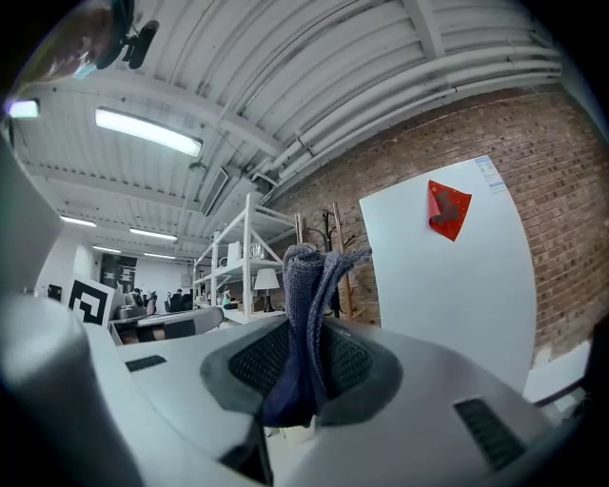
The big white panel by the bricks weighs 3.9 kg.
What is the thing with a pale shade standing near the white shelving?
A table lamp
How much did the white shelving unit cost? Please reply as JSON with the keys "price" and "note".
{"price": null, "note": "The photo can't show what the shelving cost."}
what depth is the spot at (431, 250) at
I need it in meters.
0.34 m
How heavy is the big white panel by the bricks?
The big white panel weighs 3.9 kg.
How far into the scene is the folded cloth at (307, 323), counting from the camera, in meters?
0.08 m
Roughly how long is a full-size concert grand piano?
About 2.7 metres
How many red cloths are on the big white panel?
One
More than 0.66 m between the camera and the spot at (313, 203)?
yes
